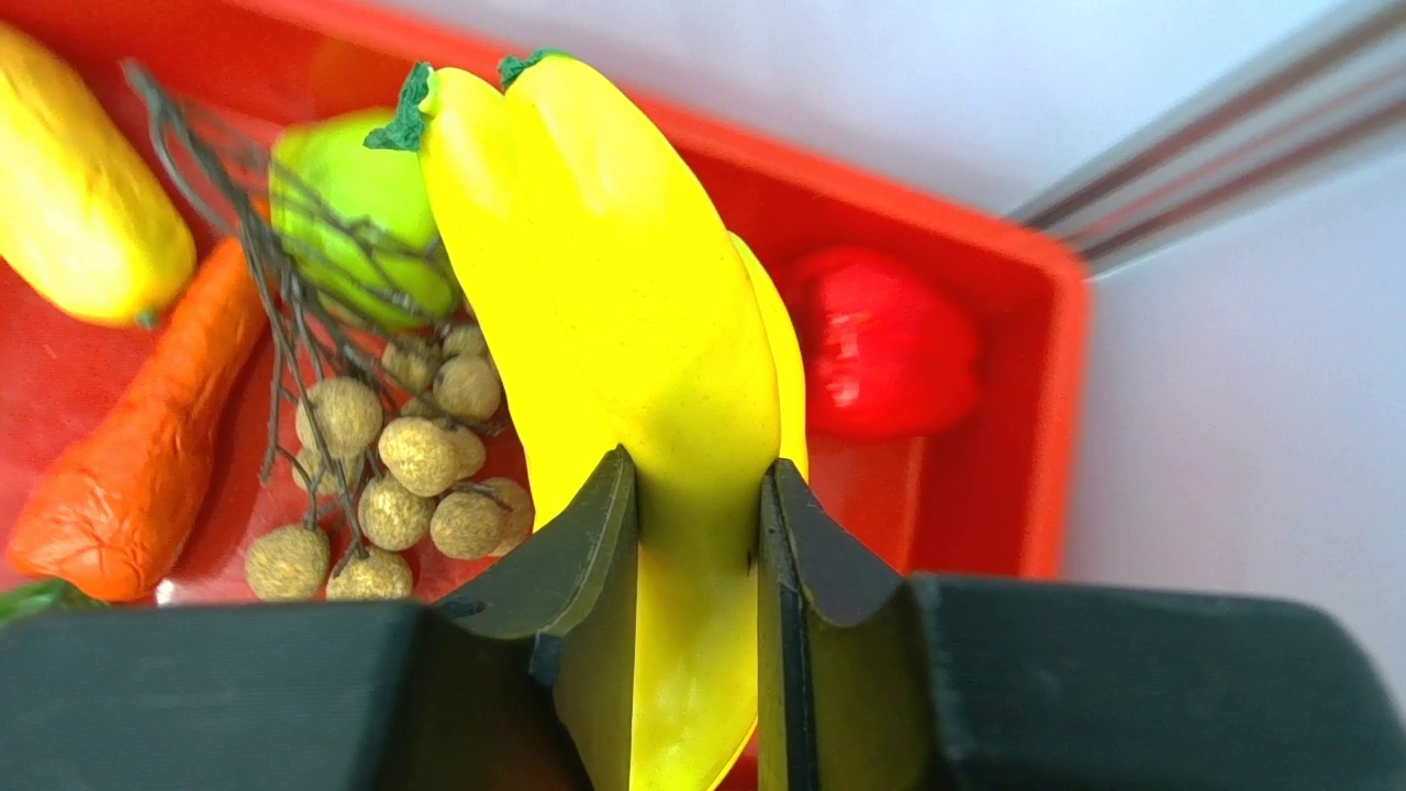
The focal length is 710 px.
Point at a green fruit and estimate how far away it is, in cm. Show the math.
Position in the image: (368, 182)
Edges: (322, 121), (388, 328)
Apparent size = √((388 − 322)² + (328 − 121)²) = 217 px
True size ≈ 6.7 cm
Distance from the camera = focal length × true size ÷ apparent size = 710 × 6.7 ÷ 217 = 21.9 cm
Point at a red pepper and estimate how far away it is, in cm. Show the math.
Position in the image: (885, 333)
Edges: (863, 248), (906, 436)
Apparent size = √((906 − 863)² + (436 − 248)²) = 193 px
True size ≈ 7.0 cm
Distance from the camera = focal length × true size ÷ apparent size = 710 × 7.0 ÷ 193 = 25.8 cm
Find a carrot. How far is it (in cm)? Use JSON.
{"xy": [104, 523], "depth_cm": 22.0}
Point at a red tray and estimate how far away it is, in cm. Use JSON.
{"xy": [949, 501], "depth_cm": 28.5}
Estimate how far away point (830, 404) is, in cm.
24.6
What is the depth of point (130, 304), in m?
0.232
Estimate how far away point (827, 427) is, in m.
0.253
